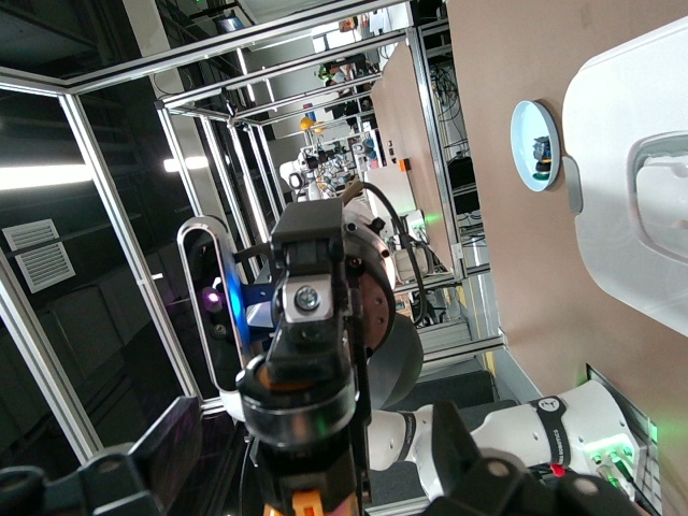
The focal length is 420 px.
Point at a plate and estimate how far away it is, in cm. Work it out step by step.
Location: (533, 128)
Opposite edges: (530, 101), (540, 190)
Size in the image = √((540 - 530)² + (190 - 101)²) = 90 px
True size ≈ 17.7 cm
Depth = focal length × true size / size in the image = 420 × 17.7 / 90 = 82.6 cm
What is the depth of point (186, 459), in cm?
13.8
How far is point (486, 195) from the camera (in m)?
1.275
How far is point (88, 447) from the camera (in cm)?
97.2
